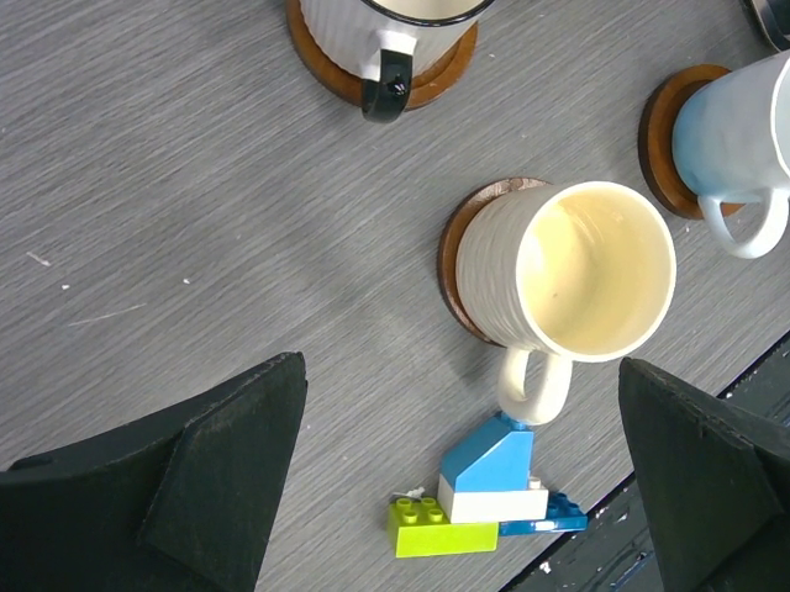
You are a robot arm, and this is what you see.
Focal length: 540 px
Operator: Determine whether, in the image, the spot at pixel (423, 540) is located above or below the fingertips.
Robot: In the image, the spot at pixel (423, 540) is below the fingertips.
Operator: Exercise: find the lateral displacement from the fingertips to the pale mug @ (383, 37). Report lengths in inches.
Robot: For the pale mug @ (383, 37): 1.3 in to the left.
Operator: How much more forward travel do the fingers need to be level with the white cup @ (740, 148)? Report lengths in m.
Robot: About 0.187 m.
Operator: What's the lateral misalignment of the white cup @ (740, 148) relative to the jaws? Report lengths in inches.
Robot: Best guess: 6.4 in to the right.
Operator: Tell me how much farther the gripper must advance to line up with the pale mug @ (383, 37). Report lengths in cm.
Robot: That'd be 14.6 cm.
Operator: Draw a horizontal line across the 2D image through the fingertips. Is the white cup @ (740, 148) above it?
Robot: Yes.
